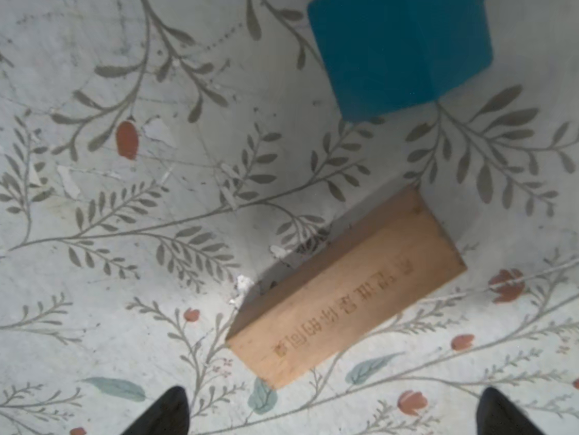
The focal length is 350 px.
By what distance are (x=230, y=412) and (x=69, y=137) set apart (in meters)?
0.112

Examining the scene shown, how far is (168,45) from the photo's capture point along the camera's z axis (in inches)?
3.93

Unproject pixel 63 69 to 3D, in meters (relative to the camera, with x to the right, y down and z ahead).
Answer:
(-0.064, -0.040, 0.108)

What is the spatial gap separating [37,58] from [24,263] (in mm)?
69

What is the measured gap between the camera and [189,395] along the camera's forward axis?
0.149 m

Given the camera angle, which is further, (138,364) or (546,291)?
(138,364)

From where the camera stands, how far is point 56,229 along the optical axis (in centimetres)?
13.0

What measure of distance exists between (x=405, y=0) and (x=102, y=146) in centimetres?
9.6

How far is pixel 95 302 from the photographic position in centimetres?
13.9

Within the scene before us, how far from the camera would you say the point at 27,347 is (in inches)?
6.07

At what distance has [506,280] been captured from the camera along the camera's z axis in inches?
4.16

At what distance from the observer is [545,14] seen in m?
0.078

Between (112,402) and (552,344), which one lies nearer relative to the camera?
(552,344)

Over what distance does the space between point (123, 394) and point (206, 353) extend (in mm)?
44

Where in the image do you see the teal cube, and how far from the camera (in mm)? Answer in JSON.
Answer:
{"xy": [400, 24], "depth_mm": 69}

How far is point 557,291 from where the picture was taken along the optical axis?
0.104 m

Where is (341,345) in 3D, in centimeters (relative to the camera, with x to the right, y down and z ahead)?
(1.7, 3.8, 10.9)

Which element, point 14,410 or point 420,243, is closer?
point 420,243
